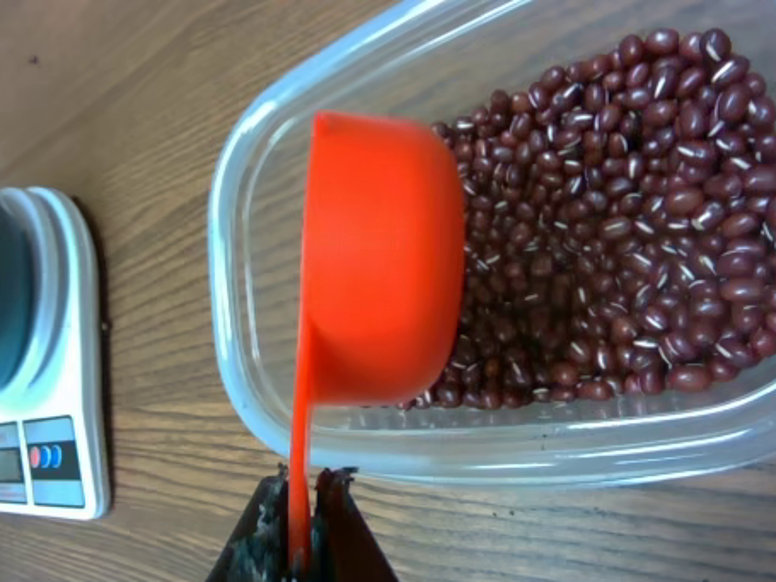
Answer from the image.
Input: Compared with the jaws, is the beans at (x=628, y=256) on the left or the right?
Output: right
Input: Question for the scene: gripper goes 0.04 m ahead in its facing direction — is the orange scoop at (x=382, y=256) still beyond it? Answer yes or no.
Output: no
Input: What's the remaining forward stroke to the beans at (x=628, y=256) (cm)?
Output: 7.1 cm
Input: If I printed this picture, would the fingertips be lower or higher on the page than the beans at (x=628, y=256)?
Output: lower
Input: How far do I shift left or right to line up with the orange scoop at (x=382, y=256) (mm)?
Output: right 11 mm
